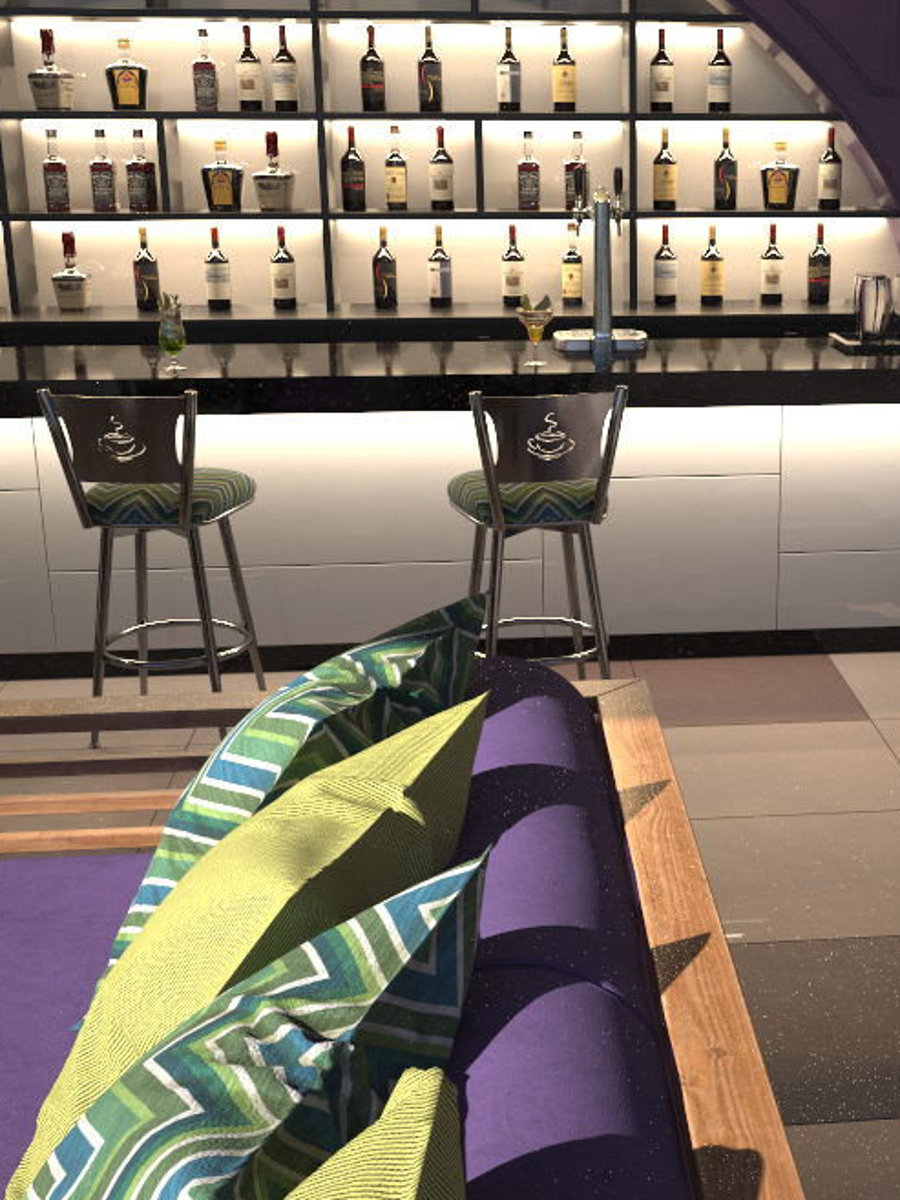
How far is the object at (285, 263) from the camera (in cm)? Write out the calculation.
Endpoints: (279, 226), (286, 309)
Real size ≈ 30.2 cm
Size in the image = √((286 - 279)² + (309 - 226)²) = 83 px
Focal length ≈ 1620 px
Distance = focal length × real size / size in the image = 1620 × 30.2 / 83 = 589.4 cm
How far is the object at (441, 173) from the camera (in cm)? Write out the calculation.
Endpoints: (441, 126), (442, 212)
Real size ≈ 30.9 cm
Size in the image = √((442 - 441)² + (212 - 126)²) = 86 px
Distance = focal length × real size / size in the image = 1620 × 30.9 / 86 = 582.1 cm
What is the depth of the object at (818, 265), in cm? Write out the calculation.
Endpoints: (820, 224), (817, 305)
Real size ≈ 30.7 cm
Size in the image = √((820 - 817)² + (305 - 224)²) = 81 px
Distance = focal length × real size / size in the image = 1620 × 30.7 / 81 = 614.0 cm
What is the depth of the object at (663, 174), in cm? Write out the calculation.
Endpoints: (665, 128), (664, 211)
Real size ≈ 30.7 cm
Size in the image = √((665 - 664)² + (211 - 128)²) = 83 px
Distance = focal length × real size / size in the image = 1620 × 30.7 / 83 = 599.2 cm
